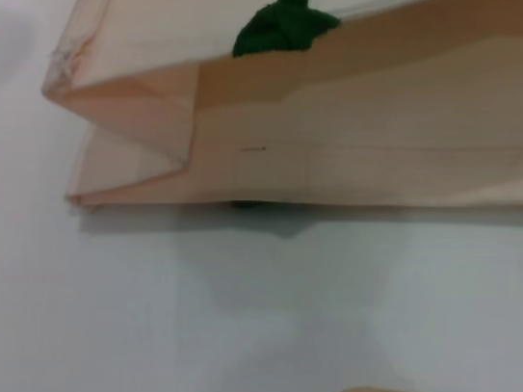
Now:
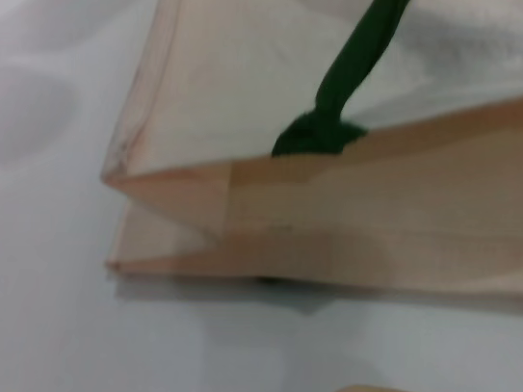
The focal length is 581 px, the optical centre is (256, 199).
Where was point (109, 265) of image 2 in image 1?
[70, 198]
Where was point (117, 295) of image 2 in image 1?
[81, 230]
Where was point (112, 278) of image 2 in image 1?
[74, 213]
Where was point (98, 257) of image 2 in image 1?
[57, 191]
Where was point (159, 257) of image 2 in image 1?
[123, 187]
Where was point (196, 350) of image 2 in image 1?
[169, 282]
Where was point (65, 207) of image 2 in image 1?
[17, 140]
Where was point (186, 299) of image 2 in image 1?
[156, 229]
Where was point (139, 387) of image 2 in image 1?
[108, 324]
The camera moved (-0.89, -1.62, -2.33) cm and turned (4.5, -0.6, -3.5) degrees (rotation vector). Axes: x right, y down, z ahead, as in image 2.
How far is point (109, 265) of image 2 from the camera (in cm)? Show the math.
Match in image 1: (70, 198)
Lens distortion: small
Corrected for the turn = (70, 198) rotated by (-4.5, 0.6, 3.5) degrees = (75, 232)
Parallax in x = 75 - 109 = -34 px
Pixels from centre = 75 - 256 = -181 px
Depth = (focal length * move right - pixels from centre * move ahead) / parallax = (581 * (-0.89) - (-181) * (-2.33)) / (-34) = (-517.09 - 421.73) / (-34) = -938.82 / (-34) = 27.6 cm
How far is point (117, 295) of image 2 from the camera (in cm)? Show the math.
Match in image 1: (81, 230)
Lens distortion: small
Corrected for the turn = (81, 230) rotated by (-4.5, 0.6, 3.5) degrees = (84, 265)
Parallax in x = 84 - 117 = -33 px
Pixels from centre = 84 - 256 = -172 px
Depth = (focal length * move right - pixels from centre * move ahead) / parallax = (581 * (-0.89) - (-172) * (-2.33)) / (-33) = (-517.09 - 400.76) / (-33) = -917.85 / (-33) = 27.8 cm
